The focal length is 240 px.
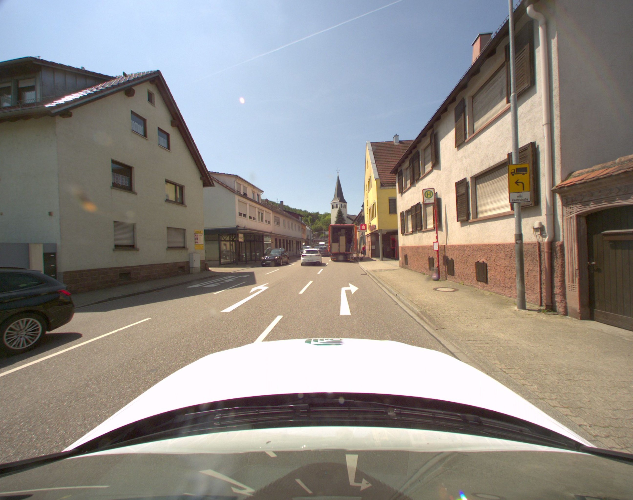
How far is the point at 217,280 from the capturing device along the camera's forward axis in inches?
520

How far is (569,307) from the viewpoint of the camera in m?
4.63

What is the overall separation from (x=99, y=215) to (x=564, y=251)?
52.3 ft

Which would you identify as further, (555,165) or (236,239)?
(236,239)

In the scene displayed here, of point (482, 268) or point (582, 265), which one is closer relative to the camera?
point (582, 265)

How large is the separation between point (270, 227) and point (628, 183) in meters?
30.6

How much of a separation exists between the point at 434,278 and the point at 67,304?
423 inches

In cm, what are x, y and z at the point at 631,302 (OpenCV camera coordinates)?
(499, 85, 380)

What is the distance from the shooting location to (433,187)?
34.3 ft

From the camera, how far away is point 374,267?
17385 mm

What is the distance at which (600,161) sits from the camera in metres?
4.66

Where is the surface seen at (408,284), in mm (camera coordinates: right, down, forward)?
(3251, 1326, 8768)

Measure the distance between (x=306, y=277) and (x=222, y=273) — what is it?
7.87 m

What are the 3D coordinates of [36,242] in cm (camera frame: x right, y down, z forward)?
(-1116, -25, 931)

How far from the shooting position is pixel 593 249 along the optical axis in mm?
4321

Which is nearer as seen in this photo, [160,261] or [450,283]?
[450,283]

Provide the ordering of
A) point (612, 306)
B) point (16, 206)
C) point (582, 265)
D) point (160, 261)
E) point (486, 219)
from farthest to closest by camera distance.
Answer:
point (160, 261) > point (16, 206) > point (486, 219) > point (582, 265) > point (612, 306)

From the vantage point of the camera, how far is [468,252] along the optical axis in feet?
25.8

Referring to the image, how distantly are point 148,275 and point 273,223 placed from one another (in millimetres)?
21909

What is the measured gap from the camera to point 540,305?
5.16 m

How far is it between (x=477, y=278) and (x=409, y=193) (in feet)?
24.8

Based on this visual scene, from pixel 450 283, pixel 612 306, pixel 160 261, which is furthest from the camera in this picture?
pixel 160 261

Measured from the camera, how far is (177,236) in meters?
15.5
